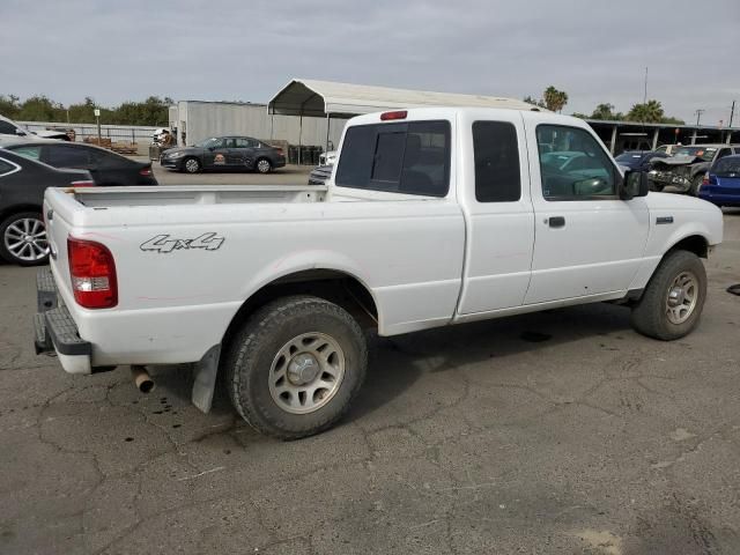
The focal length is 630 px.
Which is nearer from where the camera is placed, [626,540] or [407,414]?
[626,540]

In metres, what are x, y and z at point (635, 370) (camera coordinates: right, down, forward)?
(2.02, 0.71, 4.77)

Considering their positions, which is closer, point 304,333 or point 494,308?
point 304,333

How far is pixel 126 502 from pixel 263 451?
757mm

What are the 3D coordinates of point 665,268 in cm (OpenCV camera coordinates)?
(246, -7, 521)

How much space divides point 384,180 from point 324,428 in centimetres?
188

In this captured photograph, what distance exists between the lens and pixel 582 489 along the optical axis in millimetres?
3113

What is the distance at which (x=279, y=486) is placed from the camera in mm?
3092

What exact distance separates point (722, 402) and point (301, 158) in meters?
32.9

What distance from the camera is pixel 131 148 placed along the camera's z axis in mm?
39656

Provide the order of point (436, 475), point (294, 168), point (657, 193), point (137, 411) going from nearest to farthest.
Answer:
point (436, 475) < point (137, 411) < point (657, 193) < point (294, 168)

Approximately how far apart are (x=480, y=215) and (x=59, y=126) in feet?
136

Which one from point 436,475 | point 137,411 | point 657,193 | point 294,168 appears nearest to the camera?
point 436,475

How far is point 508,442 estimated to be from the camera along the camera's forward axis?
3.59 m

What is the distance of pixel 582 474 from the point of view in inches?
128

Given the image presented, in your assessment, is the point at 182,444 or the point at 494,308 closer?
the point at 182,444

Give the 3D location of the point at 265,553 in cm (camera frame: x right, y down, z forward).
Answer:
(-43, 114, 259)

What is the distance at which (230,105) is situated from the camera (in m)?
34.2

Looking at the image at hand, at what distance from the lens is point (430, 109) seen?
4.29 m

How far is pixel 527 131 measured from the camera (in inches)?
168

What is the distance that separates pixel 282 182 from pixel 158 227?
20.7m

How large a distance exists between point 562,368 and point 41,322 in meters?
3.58

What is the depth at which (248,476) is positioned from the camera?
10.4ft
